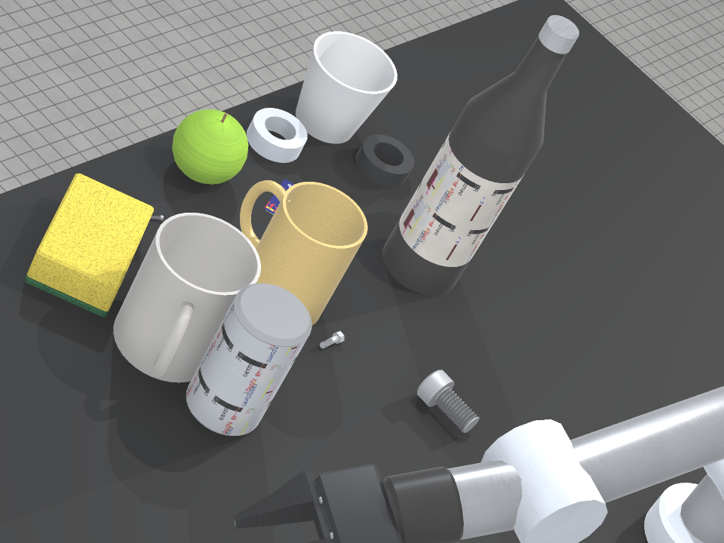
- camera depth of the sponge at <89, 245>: 1.71 meters.
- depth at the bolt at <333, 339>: 1.80 meters.
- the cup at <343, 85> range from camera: 1.93 meters.
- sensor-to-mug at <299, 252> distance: 1.73 meters.
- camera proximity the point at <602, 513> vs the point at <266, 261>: The point at <602, 513>.
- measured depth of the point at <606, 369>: 1.93 meters.
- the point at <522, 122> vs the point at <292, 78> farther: The point at <292, 78>.
